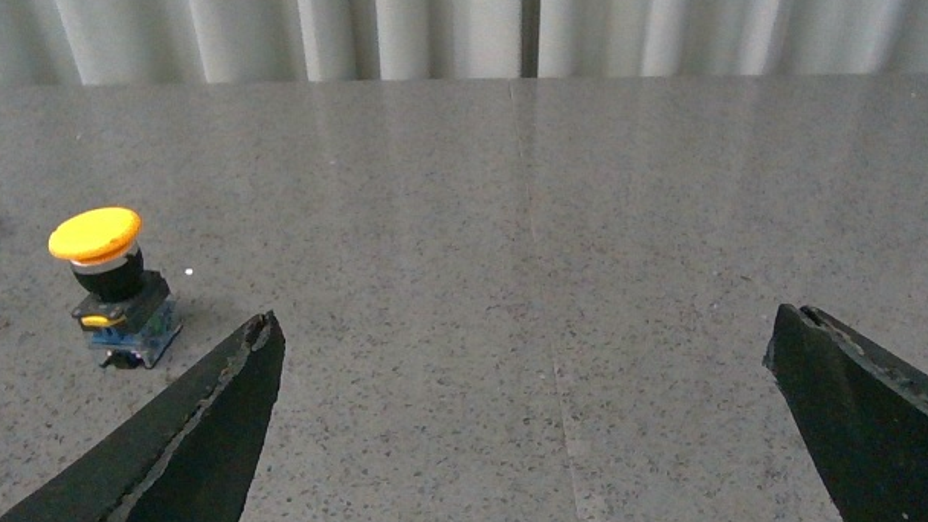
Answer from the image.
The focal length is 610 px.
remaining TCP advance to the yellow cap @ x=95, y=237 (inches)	6.1
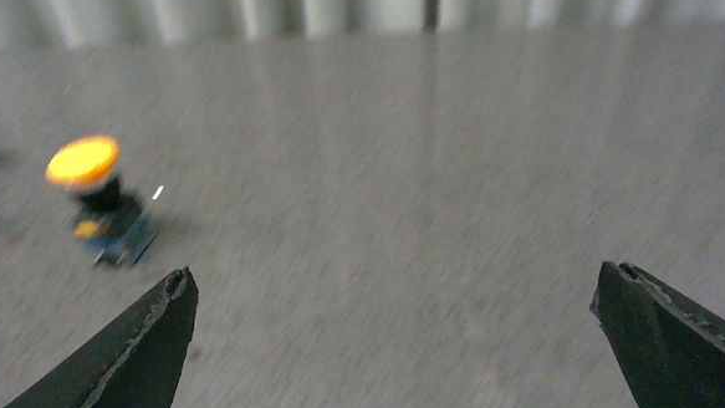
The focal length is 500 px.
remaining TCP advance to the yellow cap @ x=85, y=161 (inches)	6.9
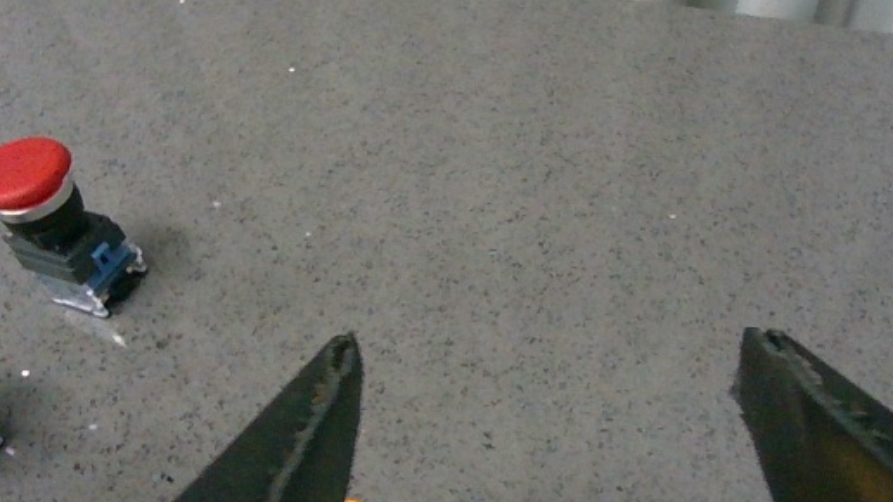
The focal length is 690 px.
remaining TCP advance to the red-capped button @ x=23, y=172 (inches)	6.2
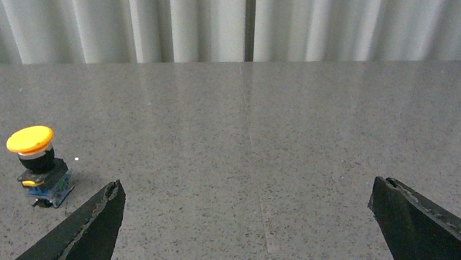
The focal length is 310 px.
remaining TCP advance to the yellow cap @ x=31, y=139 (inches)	6.3
